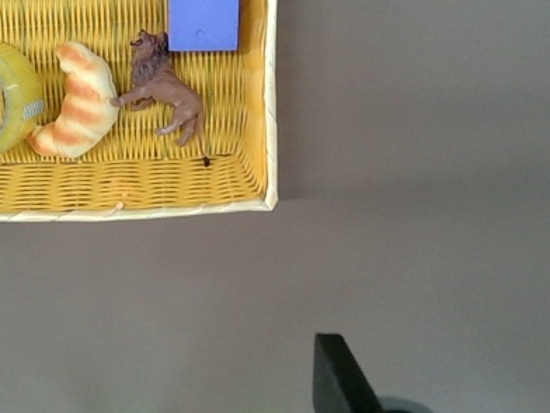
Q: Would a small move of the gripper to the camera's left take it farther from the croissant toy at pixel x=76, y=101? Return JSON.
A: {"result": "no"}
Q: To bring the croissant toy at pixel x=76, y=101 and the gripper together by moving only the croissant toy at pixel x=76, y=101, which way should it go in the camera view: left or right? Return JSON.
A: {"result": "right"}
